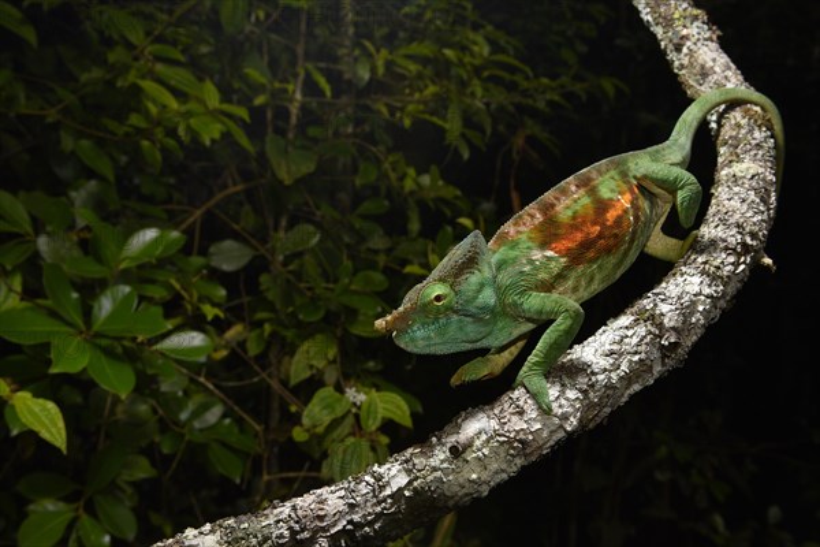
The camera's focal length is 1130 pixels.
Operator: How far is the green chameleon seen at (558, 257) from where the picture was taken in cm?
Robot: About 65.2 cm
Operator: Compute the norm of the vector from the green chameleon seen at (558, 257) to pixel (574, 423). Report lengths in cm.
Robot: About 9.8 cm
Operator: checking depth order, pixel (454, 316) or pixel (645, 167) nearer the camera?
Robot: Pixel (454, 316)
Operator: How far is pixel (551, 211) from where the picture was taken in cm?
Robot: About 66.2 cm
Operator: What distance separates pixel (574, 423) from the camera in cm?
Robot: About 66.2 cm
